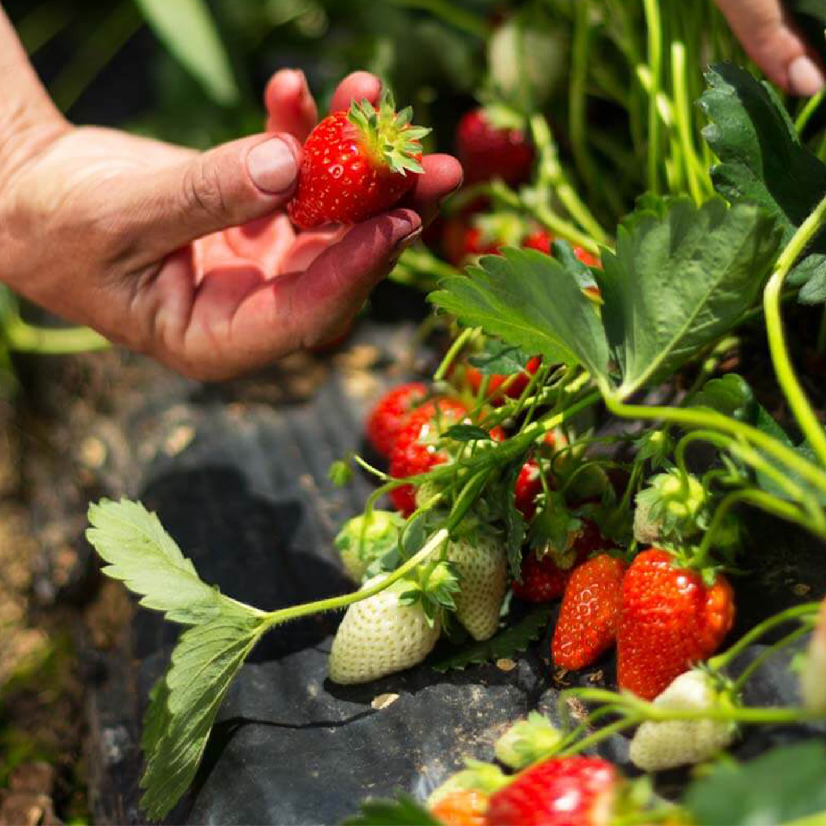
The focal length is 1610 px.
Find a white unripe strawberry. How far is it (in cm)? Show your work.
Position in the image: (381, 636)
Opposite edges: (330, 675), (421, 606)
Apparent span = √((421 − 330)² + (675 − 606)²) = 114 px
True span ≈ 4.0 cm
Distance from the camera = focal length × true span ÷ apparent span = 1610 × 4.0 ÷ 114 = 56.5 cm
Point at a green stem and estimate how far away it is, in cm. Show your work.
Position in the image: (358, 594)
Opposite edges: (265, 628), (448, 534)
Apparent span = √((448 − 265)² + (628 − 534)²) = 206 px
True span ≈ 6.8 cm
Distance from the camera = focal length × true span ÷ apparent span = 1610 × 6.8 ÷ 206 = 53.1 cm
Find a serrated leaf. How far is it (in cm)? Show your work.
Position in the image: (191, 706)
Opposite edges: (147, 812), (240, 611)
Apparent span = √((240 − 147)² + (812 − 611)²) = 221 px
True span ≈ 7.4 cm
Distance from the camera = focal length × true span ÷ apparent span = 1610 × 7.4 ÷ 221 = 53.9 cm
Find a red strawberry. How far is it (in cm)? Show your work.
Position in the image: (668, 622)
Opposite edges: (635, 693), (691, 569)
Apparent span = √((691 − 635)² + (693 − 569)²) = 136 px
True span ≈ 4.3 cm
Distance from the camera = focal length × true span ÷ apparent span = 1610 × 4.3 ÷ 136 = 50.9 cm
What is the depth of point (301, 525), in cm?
68.2
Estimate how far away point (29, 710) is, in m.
0.708
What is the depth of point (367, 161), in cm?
52.4
